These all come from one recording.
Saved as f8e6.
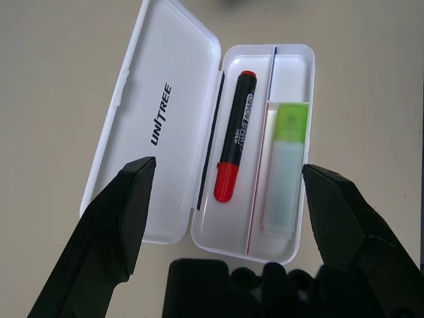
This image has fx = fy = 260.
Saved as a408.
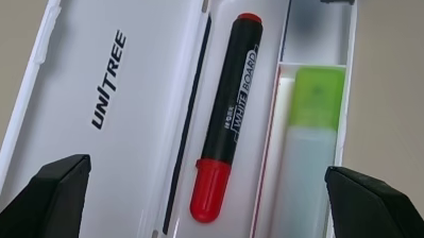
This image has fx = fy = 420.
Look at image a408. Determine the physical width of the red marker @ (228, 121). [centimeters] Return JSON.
{"estimate_cm": 1.8}
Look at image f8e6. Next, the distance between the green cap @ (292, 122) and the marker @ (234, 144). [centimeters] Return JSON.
{"estimate_cm": 5.3}
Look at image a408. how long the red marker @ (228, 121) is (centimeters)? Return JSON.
{"estimate_cm": 12.7}
